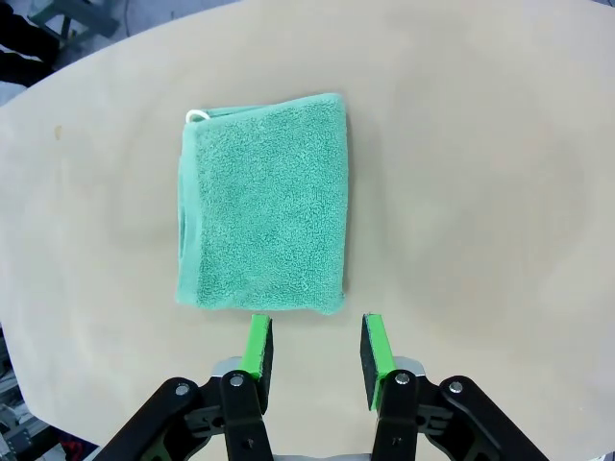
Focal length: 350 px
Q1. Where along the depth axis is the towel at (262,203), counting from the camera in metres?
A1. 0.322 m

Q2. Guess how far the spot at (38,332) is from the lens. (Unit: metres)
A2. 0.441 m

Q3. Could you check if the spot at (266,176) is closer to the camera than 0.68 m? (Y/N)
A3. Y

